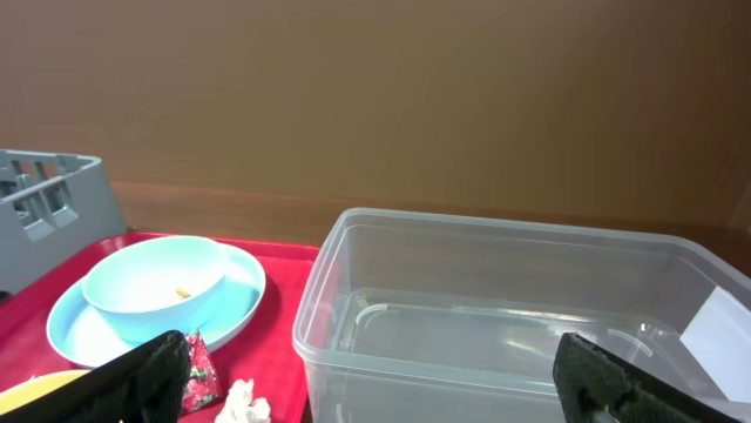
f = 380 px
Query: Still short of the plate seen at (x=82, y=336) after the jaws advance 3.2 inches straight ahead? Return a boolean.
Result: True
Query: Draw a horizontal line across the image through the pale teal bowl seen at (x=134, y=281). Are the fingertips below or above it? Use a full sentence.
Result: The fingertips appear below the pale teal bowl seen at (x=134, y=281) in the image.
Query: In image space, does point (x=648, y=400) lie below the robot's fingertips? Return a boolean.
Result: True.
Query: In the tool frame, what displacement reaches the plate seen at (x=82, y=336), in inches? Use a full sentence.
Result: Go 10.0 inches to the left, 6.5 inches down and 7.1 inches forward.
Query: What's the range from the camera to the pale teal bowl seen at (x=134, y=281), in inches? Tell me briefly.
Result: About 15.2 inches from the camera.
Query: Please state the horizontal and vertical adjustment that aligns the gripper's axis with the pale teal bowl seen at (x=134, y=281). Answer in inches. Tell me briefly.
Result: You'd move 9.7 inches to the left and 6.1 inches down.
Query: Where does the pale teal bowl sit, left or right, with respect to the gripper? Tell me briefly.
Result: Left.
